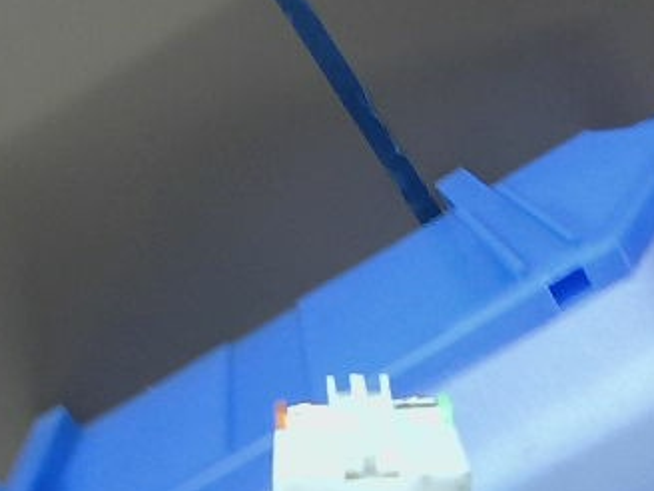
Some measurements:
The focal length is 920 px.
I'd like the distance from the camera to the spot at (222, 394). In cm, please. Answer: 33.6 centimetres
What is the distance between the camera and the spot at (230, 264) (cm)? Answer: 37.7 centimetres
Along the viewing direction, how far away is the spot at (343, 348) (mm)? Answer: 306 millimetres
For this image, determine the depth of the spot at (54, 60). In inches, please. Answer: 13.8 inches
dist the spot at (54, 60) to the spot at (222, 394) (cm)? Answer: 14.2 centimetres
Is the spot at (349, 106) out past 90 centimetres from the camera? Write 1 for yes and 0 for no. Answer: 0
